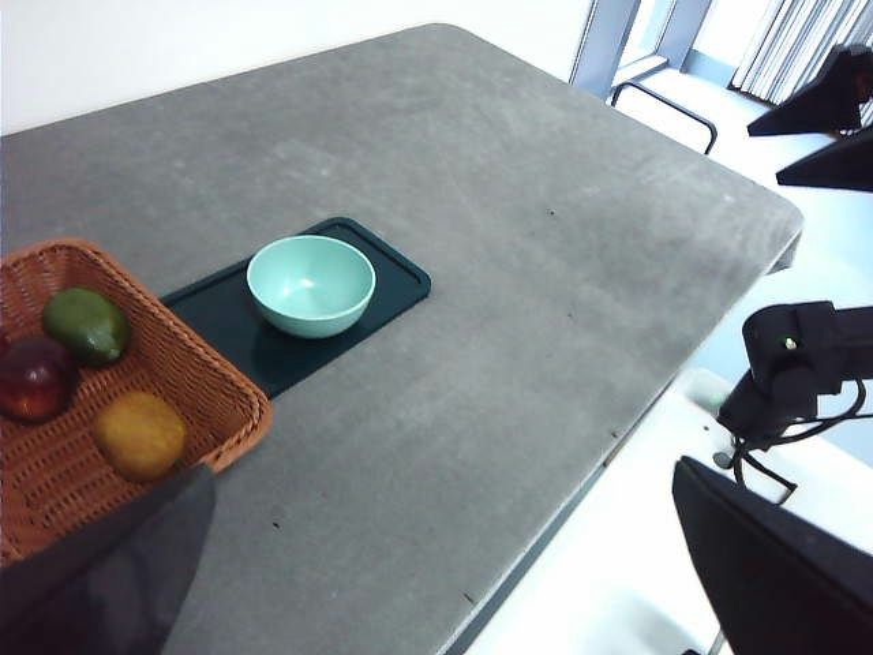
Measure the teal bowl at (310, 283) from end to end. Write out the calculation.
True size ≈ 11.8 cm
Endpoints: (248, 286), (374, 286)
Size in the image = 374 - 248 = 126 px
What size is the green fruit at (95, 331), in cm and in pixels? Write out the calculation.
True size ≈ 7.2 cm
Endpoints: (55, 296), (120, 353)
Size in the image = sqrt((120 - 55)^2 + (353 - 296)^2) = 86 px
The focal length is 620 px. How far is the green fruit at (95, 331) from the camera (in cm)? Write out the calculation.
Depth = focal length * true size / size in the image = 620 * 7.2 / 86 = 51.9 cm
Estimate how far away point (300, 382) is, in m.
0.581
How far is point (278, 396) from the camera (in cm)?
56.7
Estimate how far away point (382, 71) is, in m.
1.052
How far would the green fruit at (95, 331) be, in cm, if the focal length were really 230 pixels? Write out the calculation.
Depth = focal length * true size / size in the image = 230 * 7.2 / 86 = 19.3 cm
